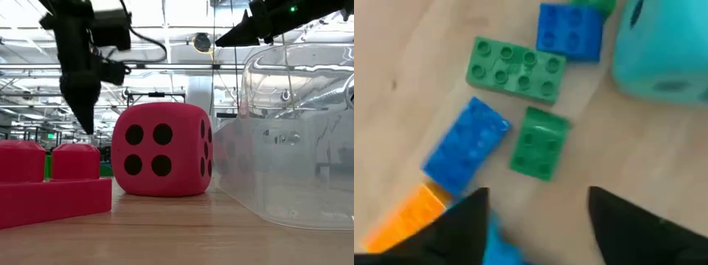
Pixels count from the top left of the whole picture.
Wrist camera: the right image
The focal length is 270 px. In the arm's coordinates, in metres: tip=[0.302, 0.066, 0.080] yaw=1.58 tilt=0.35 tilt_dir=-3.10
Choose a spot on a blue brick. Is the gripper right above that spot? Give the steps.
Blue brick: pixel (466, 147)
Spot straight below the gripper: (529, 176)
Gap right in the picture ≈ -0.043 m
Gap up in the picture ≈ 0.020 m
Picture right, in the arm's axes = (cos(yaw), sin(yaw)) = (cos(1.58), sin(1.58)) = (-0.009, 1.000)
Picture up, in the arm's axes = (-sin(yaw), cos(yaw)) = (-1.000, -0.009)
Move = gap right × picture right + gap up × picture up = -0.043 × (-0.009, 1.000) + 0.020 × (-1.000, -0.009) = (-0.020, -0.043) m
Goal = tip + move = (0.302, 0.066) + (-0.020, -0.043) = (0.282, 0.023) m
Length of the move = √((-0.020)² + (-0.043)²) = 0.047 m
Lined up (within 0.02 m)? 0.047 ≥ 0.02, so no
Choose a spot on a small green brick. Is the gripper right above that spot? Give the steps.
Small green brick: pixel (537, 142)
Spot straight below the gripper: (529, 176)
Gap right in the picture ≈ 0.006 m
Gap up in the picture ≈ 0.023 m
Picture right, in the arm's axes = (cos(yaw), sin(yaw)) = (cos(1.58), sin(1.58)) = (-0.009, 1.000)
Picture up, in the arm's axes = (-sin(yaw), cos(yaw)) = (-1.000, -0.009)
Move = gap right × picture right + gap up × picture up = 0.006 × (-0.009, 1.000) + 0.023 × (-1.000, -0.009) = (-0.023, 0.006) m
Goal = tip + move = (0.302, 0.066) + (-0.023, 0.006) = (0.279, 0.072) m
Length of the move = √((-0.023)² + 0.006²) = 0.024 m
Lined up (within 0.02 m)? 0.024 ≥ 0.02, so no
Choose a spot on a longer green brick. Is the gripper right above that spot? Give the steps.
Longer green brick: pixel (516, 72)
Spot straight below the gripper: (529, 176)
Gap right in the picture ≈ -0.007 m
Gap up in the picture ≈ 0.070 m
Picture right, in the arm's axes = (cos(yaw), sin(yaw)) = (cos(1.58), sin(1.58)) = (-0.009, 1.000)
Picture up, in the arm's axes = (-sin(yaw), cos(yaw)) = (-1.000, -0.009)
Move = gap right × picture right + gap up × picture up = -0.007 × (-0.009, 1.000) + 0.070 × (-1.000, -0.009) = (-0.070, -0.008) m
Goal = tip + move = (0.302, 0.066) + (-0.070, -0.008) = (0.232, 0.058) m
Length of the move = √((-0.070)² + (-0.008)²) = 0.070 m
Lined up (within 0.02 m)? 0.070 ≥ 0.02, so no
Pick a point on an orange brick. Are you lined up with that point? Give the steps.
Orange brick: pixel (405, 219)
Spot straight below the gripper: (529, 176)
Gap right in the picture ≈ -0.087 m
Gap up in the picture ≈ -0.031 m
Picture right, in the arm's axes = (cos(yaw), sin(yaw)) = (cos(1.58), sin(1.58)) = (-0.009, 1.000)
Picture up, in the arm's axes = (-sin(yaw), cos(yaw)) = (-1.000, -0.009)
Move = gap right × picture right + gap up × picture up = -0.087 × (-0.009, 1.000) + (-0.031) × (-1.000, -0.009) = (0.032, -0.087) m
Goal = tip + move = (0.302, 0.066) + (0.032, -0.087) = (0.334, -0.021) m
Length of the move = √(0.032² + (-0.087)²) = 0.093 m
Lined up (within 0.02 m)? 0.093 ≥ 0.02, so no
